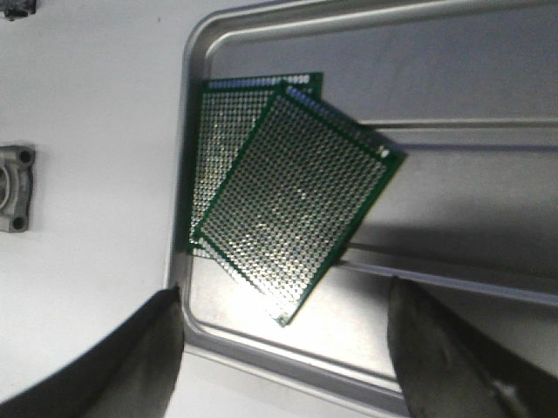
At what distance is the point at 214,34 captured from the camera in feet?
0.634

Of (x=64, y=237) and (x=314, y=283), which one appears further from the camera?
(x=64, y=237)

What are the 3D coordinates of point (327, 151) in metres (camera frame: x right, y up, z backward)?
(0.020, 0.019, -0.167)

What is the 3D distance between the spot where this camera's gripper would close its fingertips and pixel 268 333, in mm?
66

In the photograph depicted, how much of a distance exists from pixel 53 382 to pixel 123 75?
19.2cm

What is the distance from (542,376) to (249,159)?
0.136 meters

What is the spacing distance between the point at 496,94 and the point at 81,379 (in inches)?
5.44

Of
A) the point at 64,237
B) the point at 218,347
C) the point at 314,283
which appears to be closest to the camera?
the point at 314,283

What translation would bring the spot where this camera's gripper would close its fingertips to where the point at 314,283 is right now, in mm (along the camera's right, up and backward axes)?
(12, -1, -51)

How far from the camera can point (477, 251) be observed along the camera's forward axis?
0.140m

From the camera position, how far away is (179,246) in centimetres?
19.9

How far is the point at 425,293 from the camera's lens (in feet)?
0.338

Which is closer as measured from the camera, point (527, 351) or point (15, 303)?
point (527, 351)

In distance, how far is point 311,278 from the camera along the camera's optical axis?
0.552 feet

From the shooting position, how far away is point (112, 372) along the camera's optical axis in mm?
76

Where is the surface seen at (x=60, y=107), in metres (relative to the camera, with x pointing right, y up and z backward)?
(-0.129, 0.055, -0.259)

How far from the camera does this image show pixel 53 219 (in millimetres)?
259

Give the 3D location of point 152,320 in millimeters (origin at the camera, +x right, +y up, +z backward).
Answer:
(-27, -26, -94)

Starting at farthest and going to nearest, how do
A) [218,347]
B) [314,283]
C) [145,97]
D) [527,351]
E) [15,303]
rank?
[15,303]
[145,97]
[218,347]
[314,283]
[527,351]

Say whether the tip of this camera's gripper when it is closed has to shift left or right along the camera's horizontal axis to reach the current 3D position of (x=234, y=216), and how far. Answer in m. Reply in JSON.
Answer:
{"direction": "left", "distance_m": 0.022}

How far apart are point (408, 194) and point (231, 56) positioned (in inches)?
3.95

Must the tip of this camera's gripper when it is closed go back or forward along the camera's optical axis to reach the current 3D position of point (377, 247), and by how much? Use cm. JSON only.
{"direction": "forward", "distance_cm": 4.0}

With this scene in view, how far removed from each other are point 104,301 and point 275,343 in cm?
10.9

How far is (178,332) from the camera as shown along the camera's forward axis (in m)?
0.111

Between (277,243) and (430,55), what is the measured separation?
90 millimetres

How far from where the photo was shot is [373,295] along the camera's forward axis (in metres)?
0.156

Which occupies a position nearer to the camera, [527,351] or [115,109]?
[527,351]
